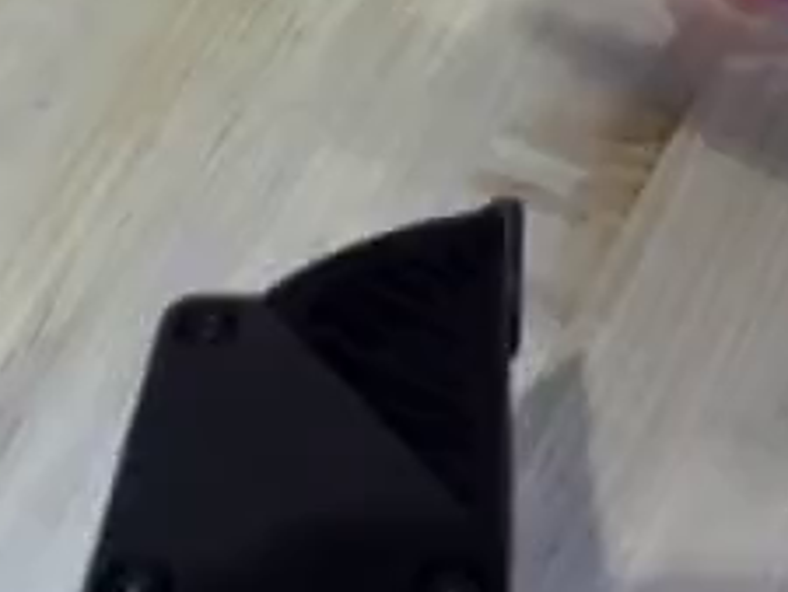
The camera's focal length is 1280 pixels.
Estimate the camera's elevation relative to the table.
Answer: 33.3 cm
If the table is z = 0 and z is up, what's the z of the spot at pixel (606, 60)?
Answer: 0.0 cm
